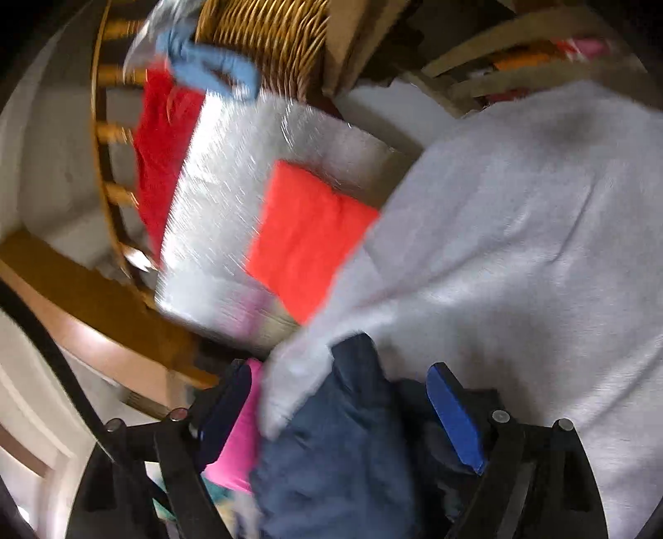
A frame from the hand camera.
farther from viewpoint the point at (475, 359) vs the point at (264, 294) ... the point at (264, 294)
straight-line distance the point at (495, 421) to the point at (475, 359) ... 12.4 centimeters
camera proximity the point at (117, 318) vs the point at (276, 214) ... the point at (276, 214)
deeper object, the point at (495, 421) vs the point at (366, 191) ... the point at (366, 191)
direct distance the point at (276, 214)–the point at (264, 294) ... 34.6 centimeters
